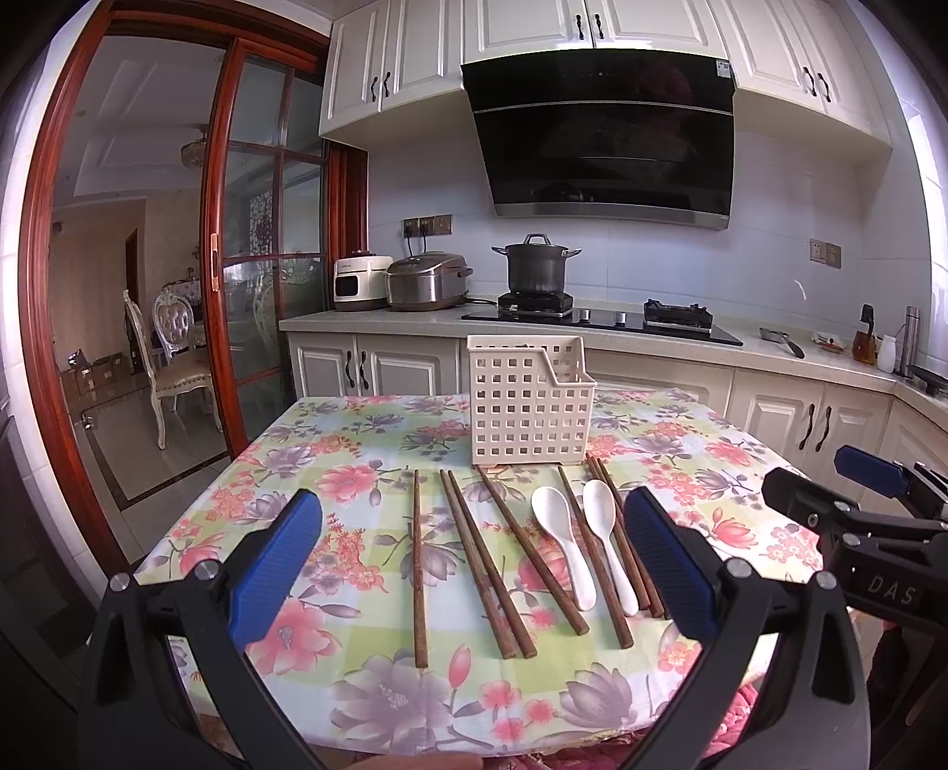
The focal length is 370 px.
What's the z-distance of the white basket from the camera? Answer in centimetres. Reply in plain English.
That's 40.5 centimeters.
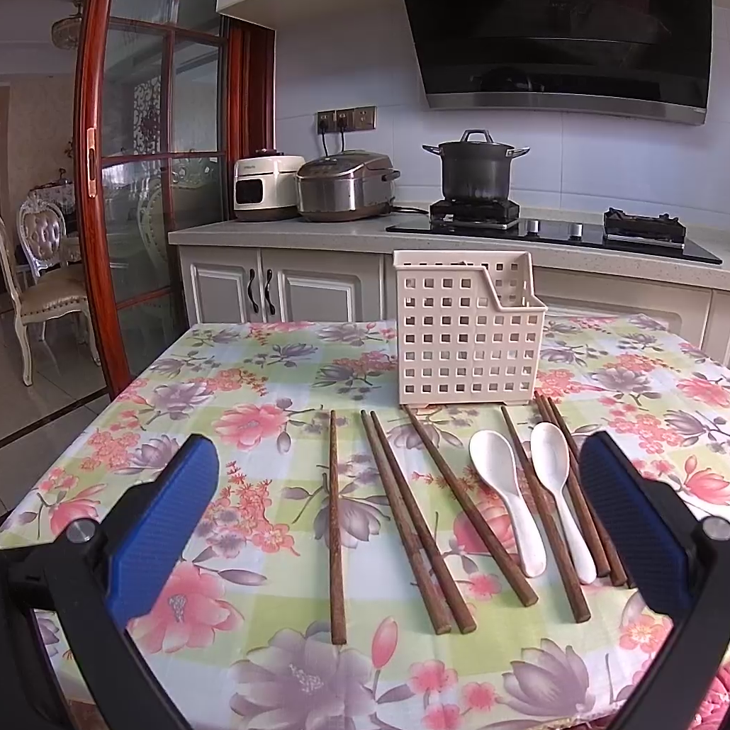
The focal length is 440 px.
What's the z-distance of the white basket from the camera? Answer in centimetres. Reply in plain English.
That's 40.7 centimeters.
